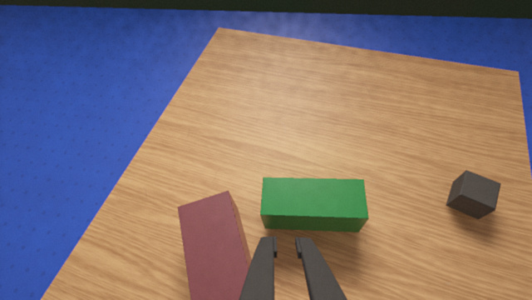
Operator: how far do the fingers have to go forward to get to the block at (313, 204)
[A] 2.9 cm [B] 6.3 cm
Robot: B
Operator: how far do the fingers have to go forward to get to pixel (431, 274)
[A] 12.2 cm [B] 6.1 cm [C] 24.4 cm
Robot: B
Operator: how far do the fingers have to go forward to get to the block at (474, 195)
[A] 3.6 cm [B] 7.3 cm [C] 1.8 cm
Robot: B
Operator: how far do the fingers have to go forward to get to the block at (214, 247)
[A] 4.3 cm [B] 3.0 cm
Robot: A
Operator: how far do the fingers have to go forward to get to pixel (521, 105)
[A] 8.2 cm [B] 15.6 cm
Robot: B
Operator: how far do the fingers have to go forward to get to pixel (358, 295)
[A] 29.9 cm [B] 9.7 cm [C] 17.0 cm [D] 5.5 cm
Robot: D
